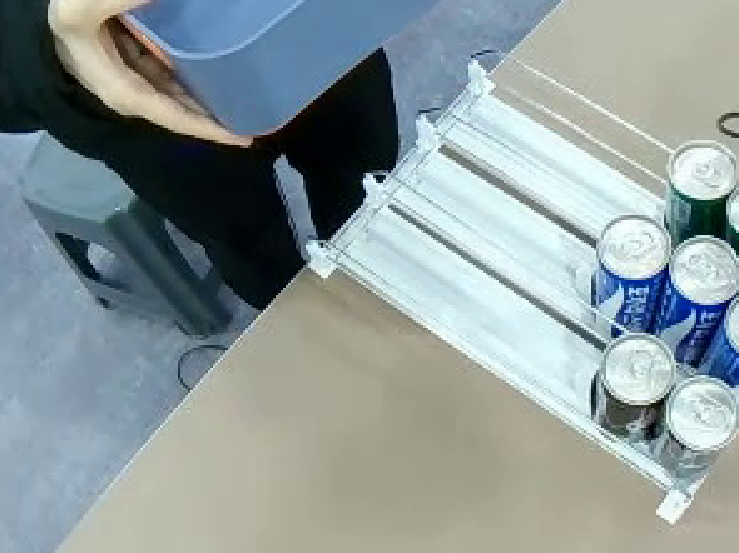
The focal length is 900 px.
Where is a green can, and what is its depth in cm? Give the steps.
Location: (705, 171)
Edge pixels: (670, 192), (732, 192)
Size in the image = 732 - 670 = 62 px
True size ≈ 4.5 cm
Depth = focal length * true size / size in the image = 900 * 4.5 / 62 = 65.3 cm
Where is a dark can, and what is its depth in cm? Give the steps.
Location: (632, 384)
Edge pixels: (598, 376), (668, 396)
Size in the image = sqrt((668 - 598)^2 + (396 - 376)^2) = 73 px
True size ≈ 4.9 cm
Depth = focal length * true size / size in the image = 900 * 4.9 / 73 = 60.4 cm
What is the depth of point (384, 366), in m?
0.743
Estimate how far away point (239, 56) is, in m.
0.468
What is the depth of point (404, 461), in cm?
71.6
